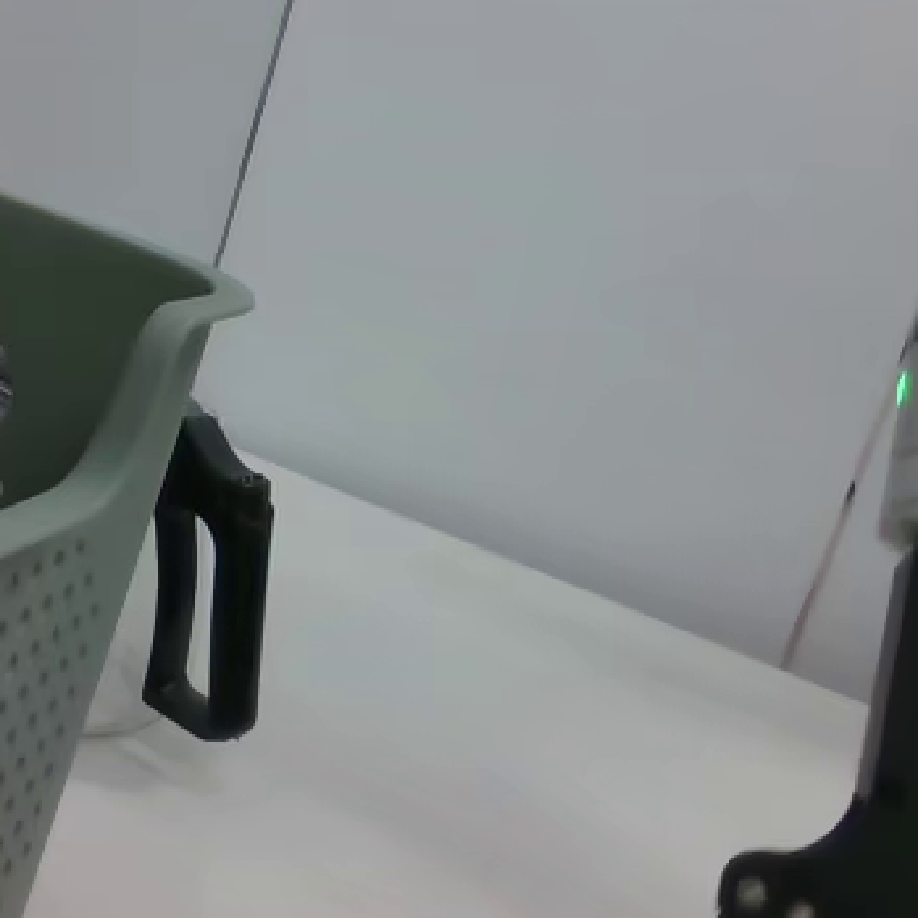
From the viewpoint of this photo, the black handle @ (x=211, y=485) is 53.4 cm away.
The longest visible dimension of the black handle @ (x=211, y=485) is 10.5 cm.
